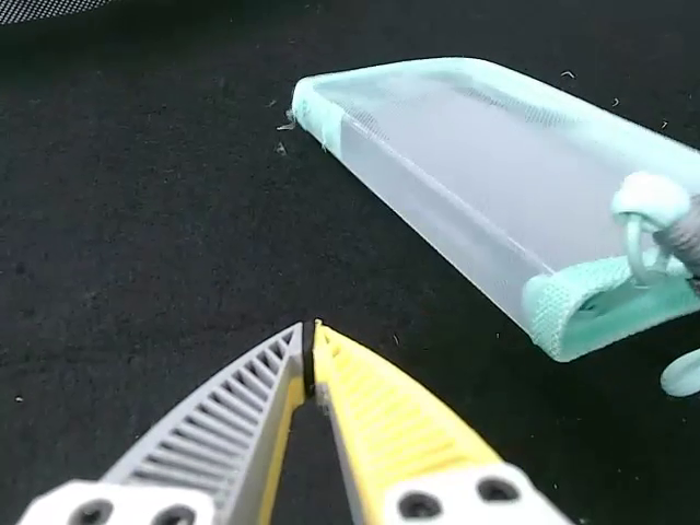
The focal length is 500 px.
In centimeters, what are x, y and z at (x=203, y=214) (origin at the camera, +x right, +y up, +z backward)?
(-7.2, 2.2, -26.7)

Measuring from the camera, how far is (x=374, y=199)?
10.57 inches

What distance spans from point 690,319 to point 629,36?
0.22m

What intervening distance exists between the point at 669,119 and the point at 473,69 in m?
0.12

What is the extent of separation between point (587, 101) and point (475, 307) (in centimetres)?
16.7

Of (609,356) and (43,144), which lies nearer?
(609,356)

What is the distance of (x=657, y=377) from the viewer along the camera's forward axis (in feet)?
0.69

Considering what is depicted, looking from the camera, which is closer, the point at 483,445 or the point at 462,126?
the point at 483,445

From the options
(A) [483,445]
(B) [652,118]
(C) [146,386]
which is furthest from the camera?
(B) [652,118]

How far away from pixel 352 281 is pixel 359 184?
0.06 metres

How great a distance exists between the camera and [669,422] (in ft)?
0.66

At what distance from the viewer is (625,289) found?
13.3 centimetres

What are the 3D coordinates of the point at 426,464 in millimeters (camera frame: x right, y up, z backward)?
(14, -34, -81)

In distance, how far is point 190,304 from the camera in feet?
0.77

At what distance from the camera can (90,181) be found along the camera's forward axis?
286 mm

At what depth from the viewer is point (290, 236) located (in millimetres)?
256

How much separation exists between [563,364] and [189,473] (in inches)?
7.13

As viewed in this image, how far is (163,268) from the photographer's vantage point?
24.8 centimetres

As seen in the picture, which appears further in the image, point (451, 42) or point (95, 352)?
point (451, 42)

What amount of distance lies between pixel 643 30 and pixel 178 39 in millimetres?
327

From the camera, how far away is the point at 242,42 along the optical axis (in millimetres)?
354

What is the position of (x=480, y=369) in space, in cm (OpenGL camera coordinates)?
(6.1, -4.8, -21.3)

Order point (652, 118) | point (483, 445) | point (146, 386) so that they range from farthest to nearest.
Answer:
1. point (652, 118)
2. point (146, 386)
3. point (483, 445)
